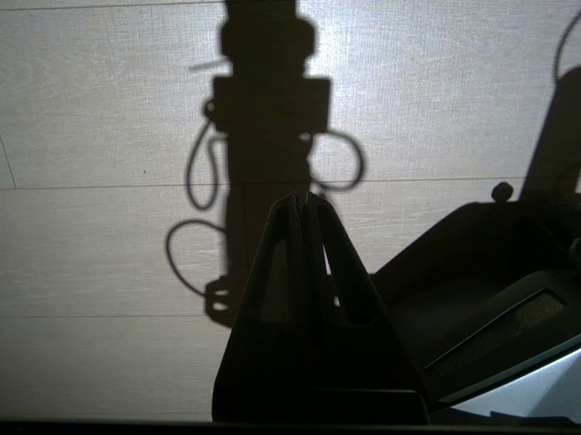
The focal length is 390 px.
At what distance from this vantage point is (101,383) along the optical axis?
60.7cm

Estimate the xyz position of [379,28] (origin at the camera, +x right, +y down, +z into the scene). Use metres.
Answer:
(0.092, -0.198, 0.418)

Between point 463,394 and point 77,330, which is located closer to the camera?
point 463,394

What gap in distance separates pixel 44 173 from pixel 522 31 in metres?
0.56

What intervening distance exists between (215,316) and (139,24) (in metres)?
0.38

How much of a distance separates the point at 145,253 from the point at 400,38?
15.66 inches

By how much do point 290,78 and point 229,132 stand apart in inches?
3.57

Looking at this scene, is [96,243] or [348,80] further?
[96,243]

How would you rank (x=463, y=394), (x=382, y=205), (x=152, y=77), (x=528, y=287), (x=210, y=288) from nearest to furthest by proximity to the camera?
(x=463, y=394) < (x=528, y=287) < (x=152, y=77) < (x=382, y=205) < (x=210, y=288)

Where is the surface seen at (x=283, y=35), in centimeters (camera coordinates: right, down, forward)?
(-0.8, -19.2, 41.7)

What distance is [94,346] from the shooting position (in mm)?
575

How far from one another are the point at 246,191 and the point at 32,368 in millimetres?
462

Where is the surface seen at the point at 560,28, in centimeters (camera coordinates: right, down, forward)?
(28.0, -19.7, 42.7)

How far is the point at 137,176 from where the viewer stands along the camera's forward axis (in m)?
0.47

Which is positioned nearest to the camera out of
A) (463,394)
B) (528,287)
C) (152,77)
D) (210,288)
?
(463,394)

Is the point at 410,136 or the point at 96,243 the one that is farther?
the point at 96,243

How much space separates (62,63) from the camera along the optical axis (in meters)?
0.41

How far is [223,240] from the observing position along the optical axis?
50.7 centimetres

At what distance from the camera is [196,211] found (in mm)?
489

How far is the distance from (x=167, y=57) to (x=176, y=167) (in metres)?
0.12

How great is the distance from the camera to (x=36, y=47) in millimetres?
408

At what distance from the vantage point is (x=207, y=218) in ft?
1.62

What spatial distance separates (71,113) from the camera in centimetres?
43.7
